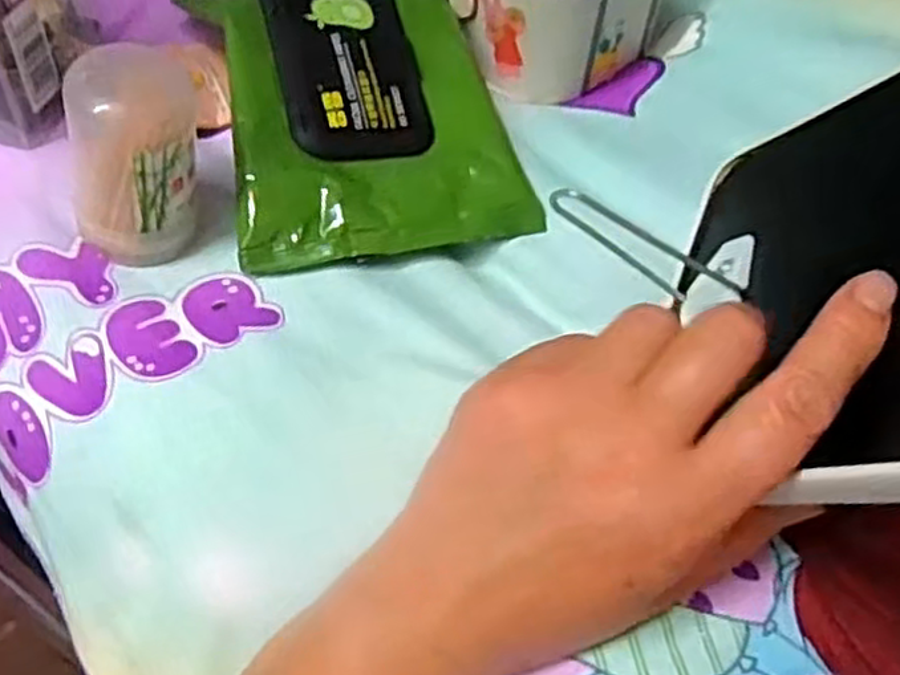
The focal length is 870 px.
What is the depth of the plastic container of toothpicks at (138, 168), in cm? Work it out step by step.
Edge pixels: (130, 42), (130, 266)
Actual size ≈ 8.1 cm
Size in pixels = 266 − 42 = 224 px
Depth = focal length × actual size ÷ size in pixels = 870 × 8.1 ÷ 224 = 31.5 cm
